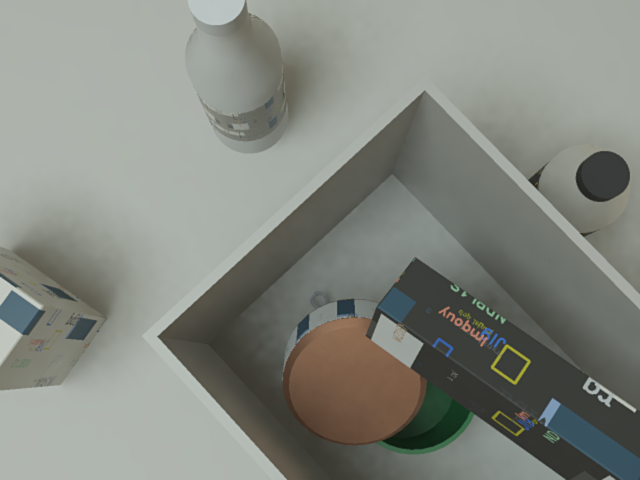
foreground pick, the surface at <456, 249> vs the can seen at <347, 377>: the can seen at <347, 377>
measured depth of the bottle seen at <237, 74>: 54.0 cm
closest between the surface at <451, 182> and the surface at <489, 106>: the surface at <451, 182>
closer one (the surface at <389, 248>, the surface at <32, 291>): the surface at <32, 291>
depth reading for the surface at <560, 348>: 67.9 cm
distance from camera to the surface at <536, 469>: 66.8 cm
